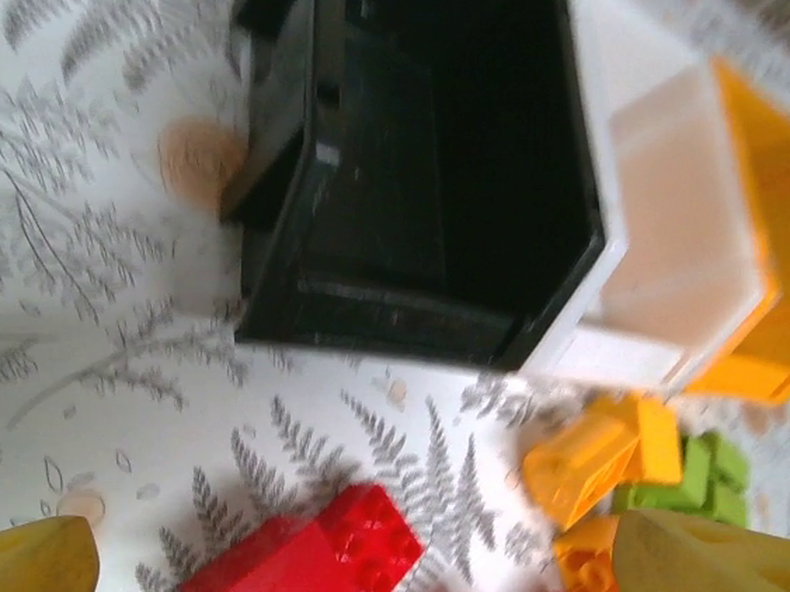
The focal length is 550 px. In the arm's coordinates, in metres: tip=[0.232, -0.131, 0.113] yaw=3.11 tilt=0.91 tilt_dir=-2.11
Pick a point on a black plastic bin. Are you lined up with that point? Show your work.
Black plastic bin: pixel (423, 223)
Going straight down, the gripper lands at: (188, 527)
Error right in the image ~ 0.098 m
Error up in the image ~ 0.133 m
Image right, in the arm's axes = (cos(yaw), sin(yaw)) = (cos(3.11), sin(3.11)) = (-1.000, 0.032)
Image up, in the arm's axes = (-sin(yaw), cos(yaw)) = (-0.032, -1.000)
Move = error right * image right + error up * image up = 0.098 * (-1.000, 0.032) + 0.133 * (-0.032, -1.000) = (-0.102, -0.130) m
New position = tip + move = (0.232, -0.131) + (-0.102, -0.130) = (0.130, -0.261) m
Distance to move = sqrt((-0.102)**2 + (-0.130)**2) = 0.165 m
Lined up (within 0.02 m)? 0.165 >= 0.02, so no
